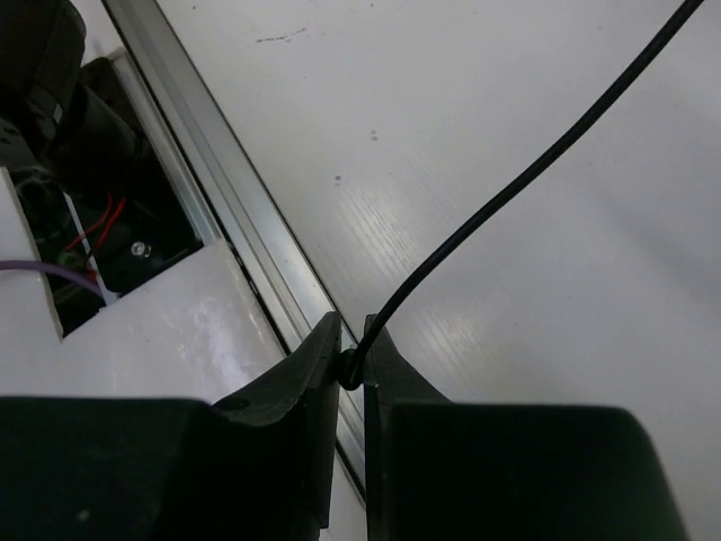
please estimate depth for pixel x=553, y=139
Roughly is fine. Don't use digits.

Twenty-nine centimetres.

Estimate depth: pixel x=393, y=134. Roughly is fine. Don't use digits.

Thirty-one centimetres.

Length of the straight line joining pixel x=393, y=134 and pixel x=699, y=517? Roughly is fine. Don't use digits.

Twenty-eight centimetres.

Give the depth of pixel x=183, y=115 relative to the camera. Roughly is fine. Don't use digits.

Thirty-four centimetres.

distance camera pixel x=275, y=203
Roughly is fine. Don't use digits.

Thirty-one centimetres.

Given pixel x=320, y=136 and pixel x=174, y=374, return the one closer to the camera.

Pixel x=174, y=374.

What distance is pixel x=699, y=517 from the camera at? Roughly is fine. Don't use digits.

Twenty-two centimetres.

Measure the straight-line distance from pixel x=183, y=115 to pixel x=553, y=139. Roughly is fine. Don't use digits.

Twenty-eight centimetres.

